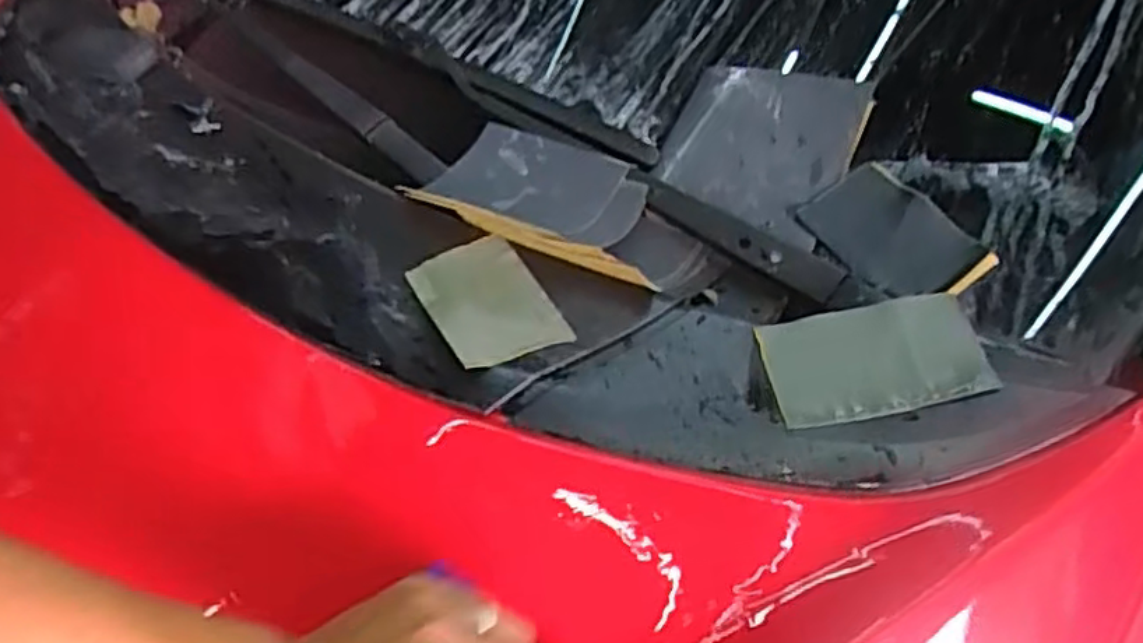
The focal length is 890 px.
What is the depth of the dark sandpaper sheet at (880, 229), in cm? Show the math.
Edge pixels: (831, 186), (951, 288)
True span ≈ 10.4 cm
Span in the image = √((951 - 831)² + (288 - 186)²) = 157 px
Distance from the camera = focal length × true span / span in the image = 890 × 10.4 / 157 = 59.0 cm
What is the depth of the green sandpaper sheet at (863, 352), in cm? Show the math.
Edge pixels: (767, 382), (979, 339)
True span ≈ 12.1 cm
Span in the image = √((979 - 767)² + (382 - 339)²) = 216 px
Distance from the camera = focal length × true span / span in the image = 890 × 12.1 / 216 = 49.9 cm
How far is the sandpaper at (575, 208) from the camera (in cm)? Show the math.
Edge pixels: (431, 181), (708, 281)
True span ≈ 21.0 cm
Span in the image = √((708 - 431)² + (281 - 181)²) = 294 px
Distance from the camera = focal length × true span / span in the image = 890 × 21.0 / 294 = 63.6 cm
